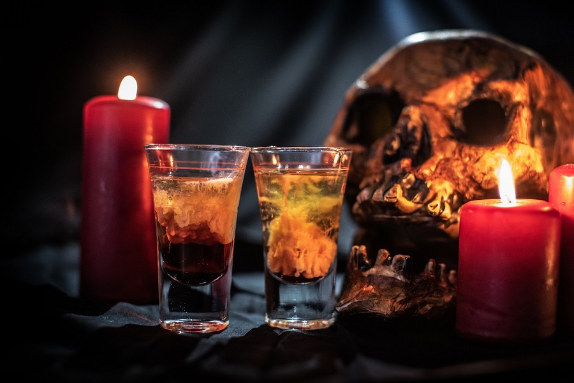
the red candle at (120,196) longest dimension (centimetres) = 12.1
the skull eye socket at (372,117) longest visible dimension (centimetres) = 3.9
size winner the shot glass at (196,230) or the glass rim at (197,146) = shot glass
the glass base at (300,323) length estimate (centimetres) = 3.4
